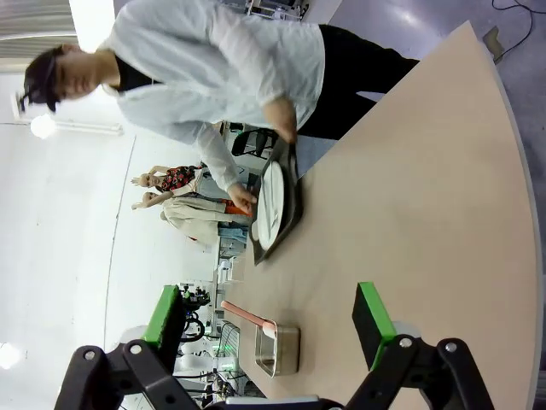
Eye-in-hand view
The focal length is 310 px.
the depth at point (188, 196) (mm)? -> It's about 3003 mm away.
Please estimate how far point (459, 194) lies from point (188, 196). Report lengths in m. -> I get 2.917 m.
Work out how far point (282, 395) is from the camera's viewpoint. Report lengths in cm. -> I'd say 65.9 cm.
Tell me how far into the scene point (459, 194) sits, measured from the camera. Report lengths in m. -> The depth is 0.285 m.
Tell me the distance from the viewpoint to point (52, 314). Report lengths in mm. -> I'd say 3976 mm.
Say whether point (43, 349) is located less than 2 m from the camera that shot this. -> no
